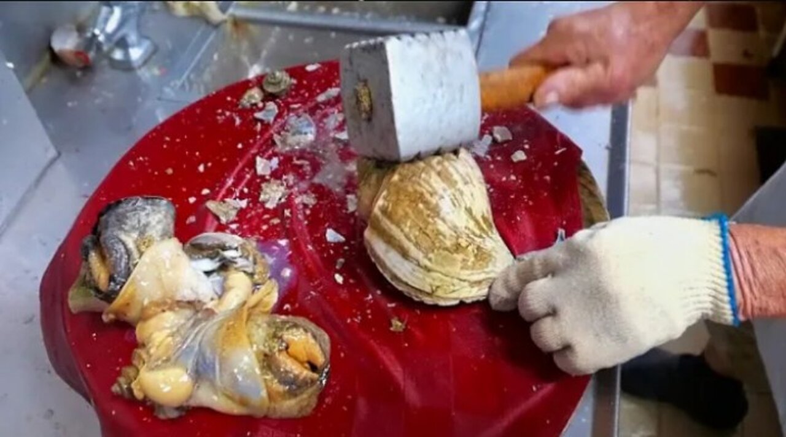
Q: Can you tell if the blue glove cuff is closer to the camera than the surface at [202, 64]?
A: yes
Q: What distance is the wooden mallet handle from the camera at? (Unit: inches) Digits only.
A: 49.8
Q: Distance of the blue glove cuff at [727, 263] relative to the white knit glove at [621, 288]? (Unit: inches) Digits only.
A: 3.9
